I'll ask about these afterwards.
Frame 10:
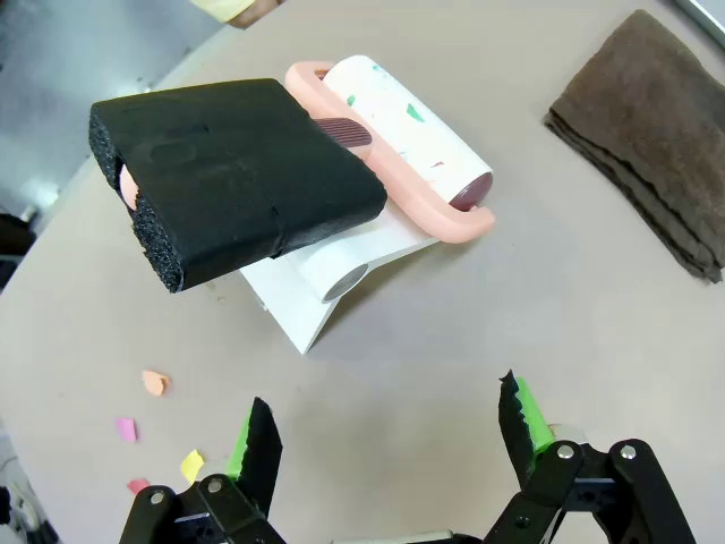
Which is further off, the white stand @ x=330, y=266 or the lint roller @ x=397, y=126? the lint roller
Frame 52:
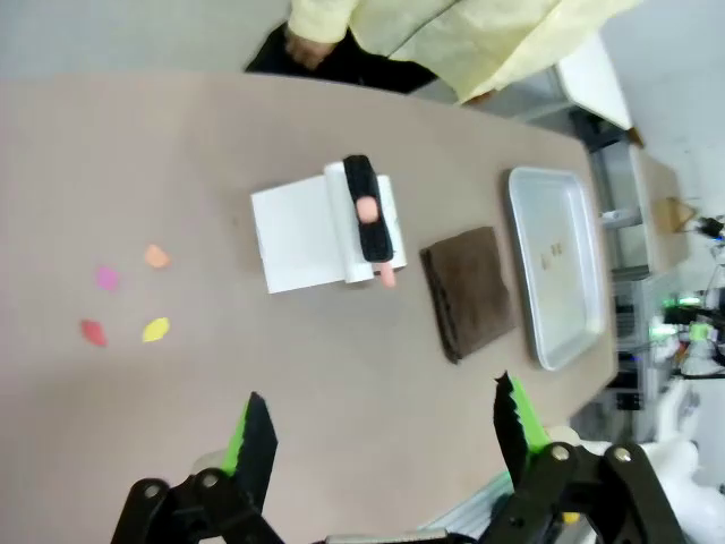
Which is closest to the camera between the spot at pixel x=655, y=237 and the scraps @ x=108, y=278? the scraps @ x=108, y=278
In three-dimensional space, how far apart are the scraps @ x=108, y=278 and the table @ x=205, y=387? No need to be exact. ~5 in
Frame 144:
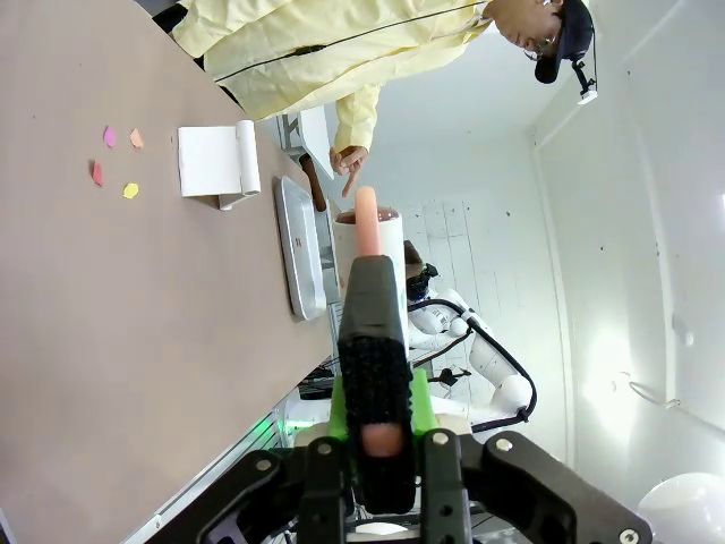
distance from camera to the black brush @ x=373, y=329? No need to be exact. ~4 in
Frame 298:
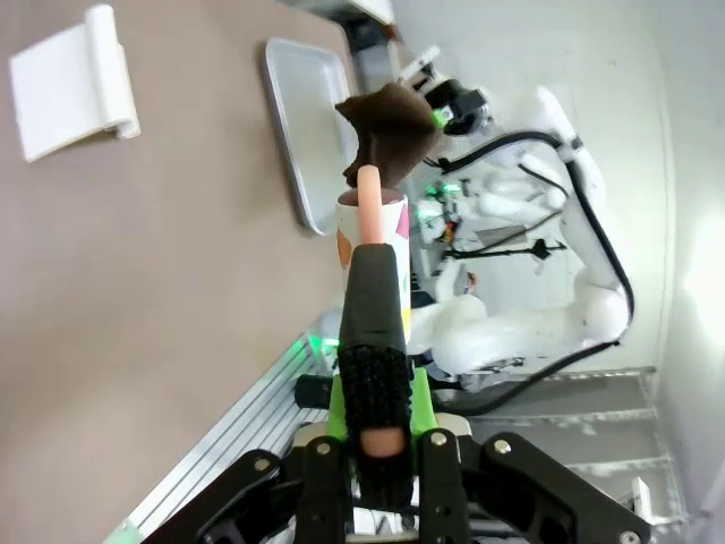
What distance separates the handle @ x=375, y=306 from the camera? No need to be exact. ~5 in
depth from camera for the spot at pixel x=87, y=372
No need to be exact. ~13 in
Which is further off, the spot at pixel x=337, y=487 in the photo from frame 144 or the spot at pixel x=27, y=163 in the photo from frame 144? the spot at pixel x=27, y=163 in the photo from frame 144
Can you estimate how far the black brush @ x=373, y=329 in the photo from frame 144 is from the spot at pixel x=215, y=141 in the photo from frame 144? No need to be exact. ~20 in
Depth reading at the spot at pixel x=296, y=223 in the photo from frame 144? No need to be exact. ~42 in
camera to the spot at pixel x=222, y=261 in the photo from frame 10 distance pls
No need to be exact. ~4 in
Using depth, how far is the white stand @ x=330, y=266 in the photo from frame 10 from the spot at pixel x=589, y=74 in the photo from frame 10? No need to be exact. ~9 in
